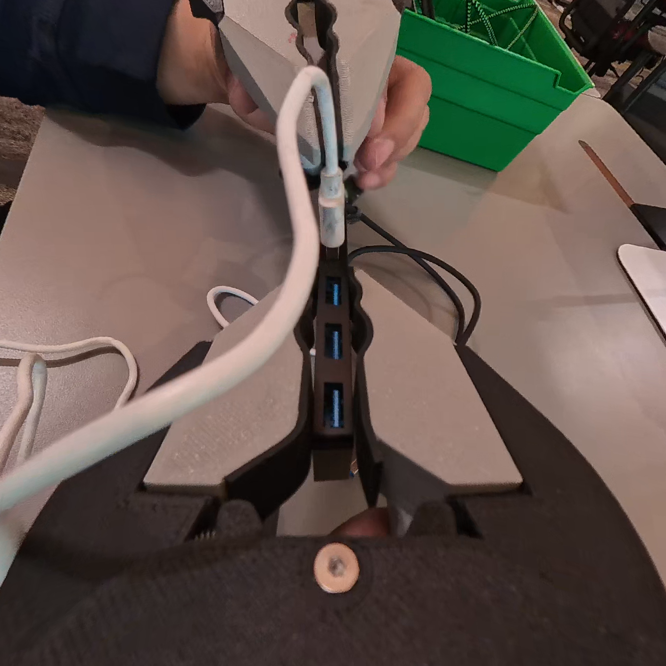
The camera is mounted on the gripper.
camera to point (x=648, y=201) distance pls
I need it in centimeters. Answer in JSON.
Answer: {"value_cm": 47.0}
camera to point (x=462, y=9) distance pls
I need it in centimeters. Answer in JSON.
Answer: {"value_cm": 41.0}
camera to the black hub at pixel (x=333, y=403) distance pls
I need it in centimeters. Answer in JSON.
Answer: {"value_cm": 10.0}
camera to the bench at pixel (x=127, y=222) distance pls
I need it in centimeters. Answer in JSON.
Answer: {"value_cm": 22.2}
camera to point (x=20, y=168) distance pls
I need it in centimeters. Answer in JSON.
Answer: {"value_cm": 108.0}
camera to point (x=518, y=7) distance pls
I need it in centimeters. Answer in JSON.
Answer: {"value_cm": 39.0}
